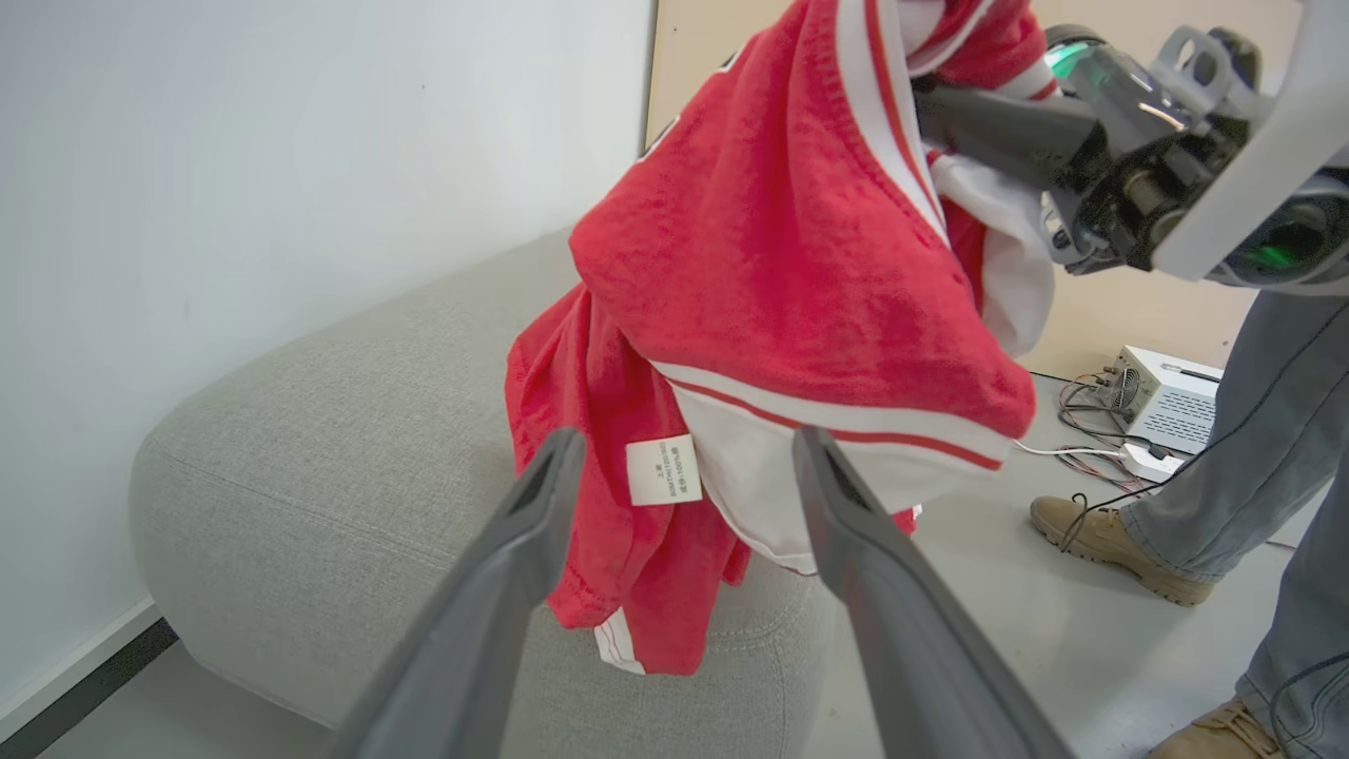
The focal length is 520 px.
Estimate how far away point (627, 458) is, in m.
0.210
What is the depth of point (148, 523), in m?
0.371
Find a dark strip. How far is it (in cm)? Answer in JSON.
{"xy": [152, 646], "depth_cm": 53.6}
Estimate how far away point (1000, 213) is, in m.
0.169
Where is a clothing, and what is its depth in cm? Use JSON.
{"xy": [817, 288], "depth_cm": 14.9}
